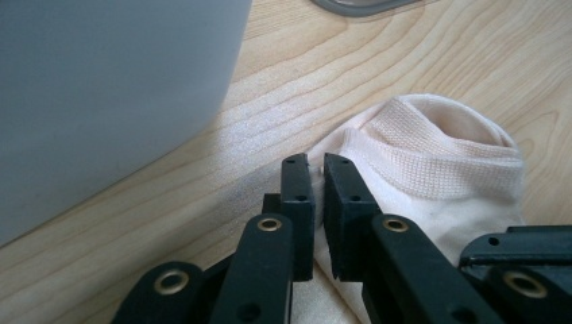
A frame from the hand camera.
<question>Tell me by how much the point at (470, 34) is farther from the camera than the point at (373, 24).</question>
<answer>By about 3 cm.</answer>
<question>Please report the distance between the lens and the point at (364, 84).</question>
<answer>About 16 cm.</answer>
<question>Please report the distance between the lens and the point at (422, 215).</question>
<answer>Maybe 10 cm.</answer>
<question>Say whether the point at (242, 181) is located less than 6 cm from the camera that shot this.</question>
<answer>no</answer>
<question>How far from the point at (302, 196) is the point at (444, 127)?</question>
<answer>About 8 cm, straight-line.</answer>
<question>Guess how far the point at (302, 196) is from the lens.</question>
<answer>The camera is 8 cm from the point at (302, 196).</answer>
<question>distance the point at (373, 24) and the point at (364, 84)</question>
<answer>About 5 cm, straight-line.</answer>
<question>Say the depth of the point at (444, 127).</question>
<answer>The point at (444, 127) sits about 12 cm away.</answer>
